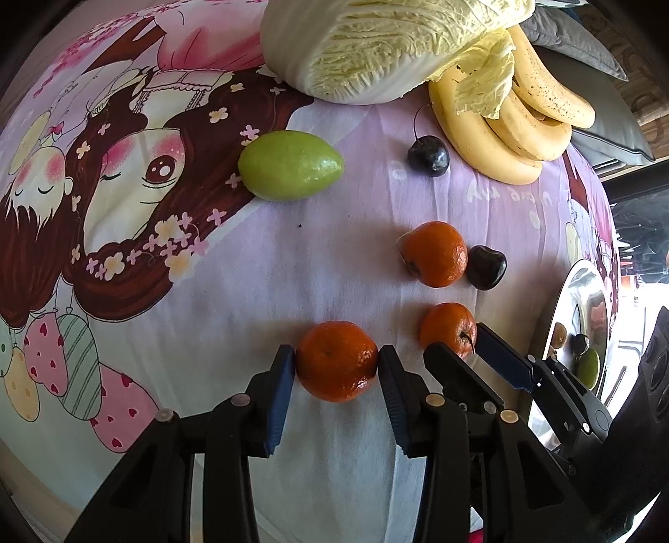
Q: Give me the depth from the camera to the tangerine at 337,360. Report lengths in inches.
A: Approximately 3.8 inches.
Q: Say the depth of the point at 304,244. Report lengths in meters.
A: Approximately 0.113 meters.
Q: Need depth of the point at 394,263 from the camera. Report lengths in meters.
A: Approximately 0.122 meters.
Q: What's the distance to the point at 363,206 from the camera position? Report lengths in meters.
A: Approximately 0.120 meters.
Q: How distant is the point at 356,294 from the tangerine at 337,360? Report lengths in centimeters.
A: Approximately 3.3 centimeters.
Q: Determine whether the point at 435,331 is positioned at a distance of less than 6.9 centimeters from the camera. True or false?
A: False.
